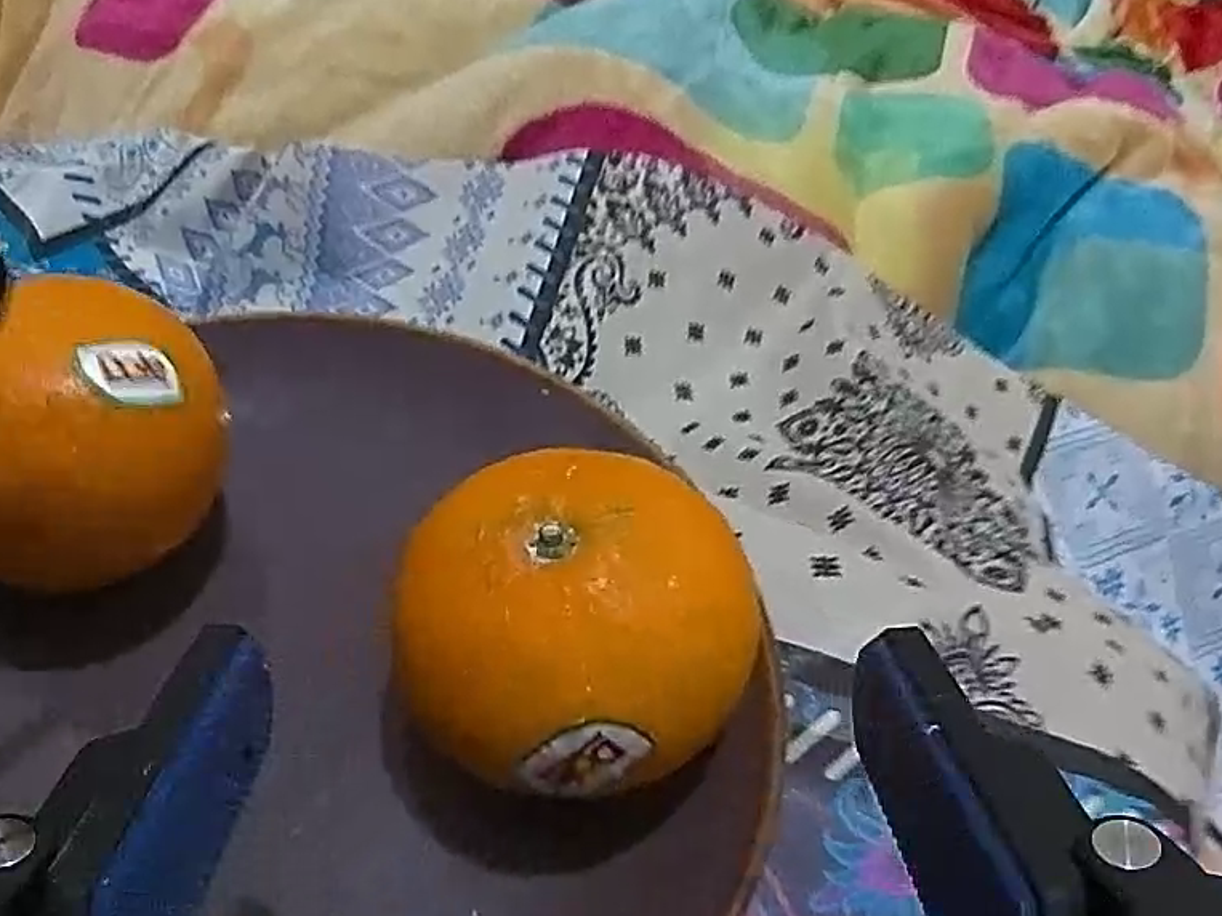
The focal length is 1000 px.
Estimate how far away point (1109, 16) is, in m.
0.733
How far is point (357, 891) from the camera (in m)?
0.155
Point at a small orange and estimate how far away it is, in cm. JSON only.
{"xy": [570, 599], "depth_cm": 14.7}
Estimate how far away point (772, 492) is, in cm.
25.7
